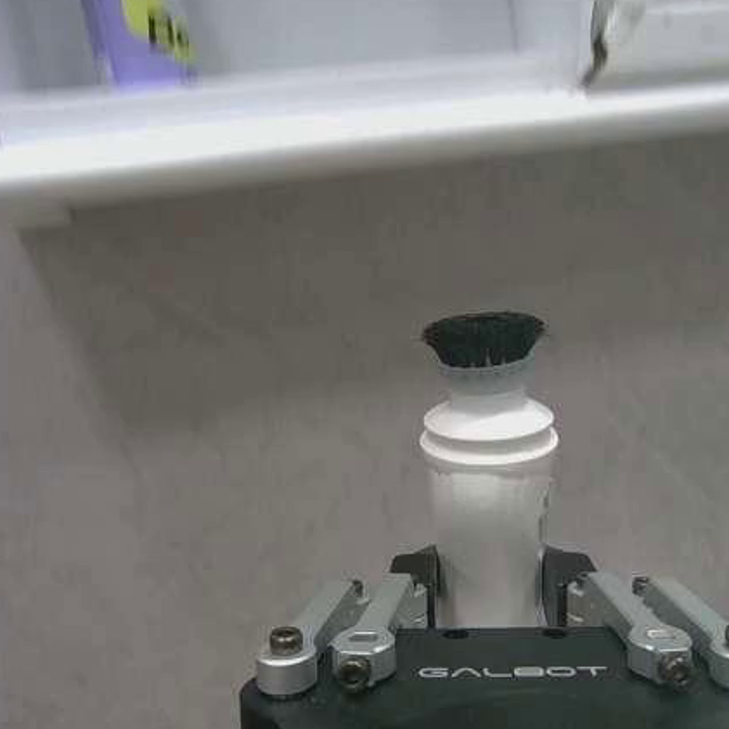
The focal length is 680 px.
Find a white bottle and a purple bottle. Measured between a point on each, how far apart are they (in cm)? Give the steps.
White bottle: pixel (489, 438), depth ≈ 17.6 cm
Purple bottle: pixel (137, 23), depth ≈ 30.2 cm
Difference in the image plane ≈ 23.6 cm
Depth difference = 30.2 − 17.6 = 12.6 cm
Total distance = √(difference in the image plane² + depth difference²) = √(23.6² + 12.6²) = 26.8 cm
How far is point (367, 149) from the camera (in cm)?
30.1
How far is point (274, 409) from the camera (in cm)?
42.8
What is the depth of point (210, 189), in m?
0.392
